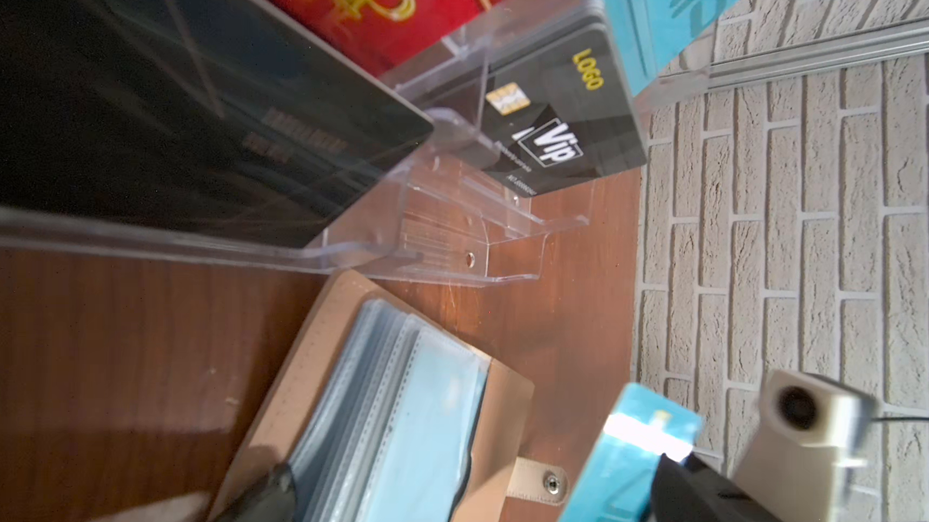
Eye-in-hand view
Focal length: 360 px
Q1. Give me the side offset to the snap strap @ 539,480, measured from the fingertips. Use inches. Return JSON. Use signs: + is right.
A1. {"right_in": 1.7}

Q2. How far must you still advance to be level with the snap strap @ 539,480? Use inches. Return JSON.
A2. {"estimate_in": 3.6}

